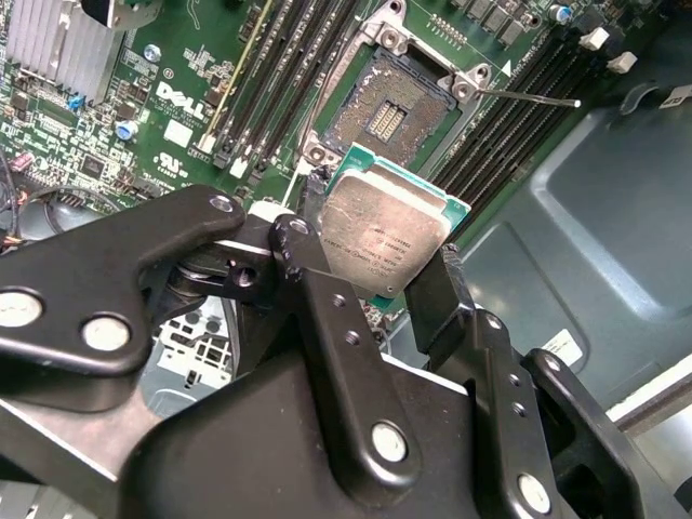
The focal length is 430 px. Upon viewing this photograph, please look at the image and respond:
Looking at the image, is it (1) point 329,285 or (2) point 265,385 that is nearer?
(2) point 265,385

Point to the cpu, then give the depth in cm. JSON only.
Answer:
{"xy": [384, 233], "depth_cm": 13.9}

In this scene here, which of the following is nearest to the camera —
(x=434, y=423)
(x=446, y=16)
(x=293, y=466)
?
(x=293, y=466)

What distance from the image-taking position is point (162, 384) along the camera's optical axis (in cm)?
23.1

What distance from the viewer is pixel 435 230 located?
0.458 feet

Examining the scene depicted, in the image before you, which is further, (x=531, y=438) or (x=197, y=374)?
(x=197, y=374)

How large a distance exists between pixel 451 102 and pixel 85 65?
0.613ft

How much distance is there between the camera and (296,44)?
21.3cm

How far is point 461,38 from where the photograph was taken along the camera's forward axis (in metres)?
0.213

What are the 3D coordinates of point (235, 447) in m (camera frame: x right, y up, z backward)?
(-0.015, -0.027, -0.060)

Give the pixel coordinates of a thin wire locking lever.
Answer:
[530, 97]

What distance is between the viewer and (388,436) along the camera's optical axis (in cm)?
6.5

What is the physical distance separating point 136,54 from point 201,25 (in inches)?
1.49

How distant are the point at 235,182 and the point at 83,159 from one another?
0.088 metres

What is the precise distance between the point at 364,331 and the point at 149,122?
0.208m

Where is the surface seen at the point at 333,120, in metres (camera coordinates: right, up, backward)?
(-0.006, 0.075, -0.233)

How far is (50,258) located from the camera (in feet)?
0.224

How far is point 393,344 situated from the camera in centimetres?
30.8

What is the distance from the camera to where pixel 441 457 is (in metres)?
0.076
